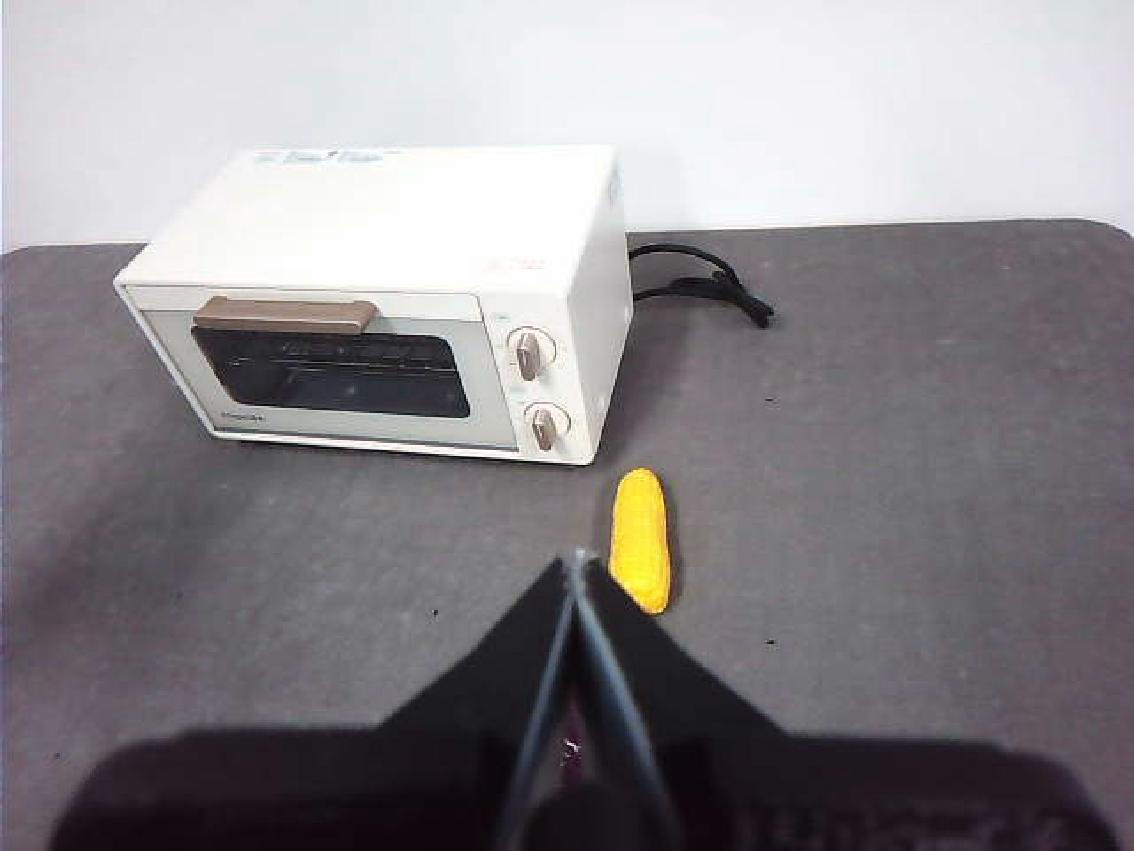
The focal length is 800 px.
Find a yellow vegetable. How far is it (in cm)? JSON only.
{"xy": [640, 548], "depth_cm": 57.8}
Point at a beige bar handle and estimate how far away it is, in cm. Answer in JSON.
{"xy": [225, 314], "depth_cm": 58.3}
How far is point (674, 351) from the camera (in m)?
0.788
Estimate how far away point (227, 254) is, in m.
0.613
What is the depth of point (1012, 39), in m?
0.750
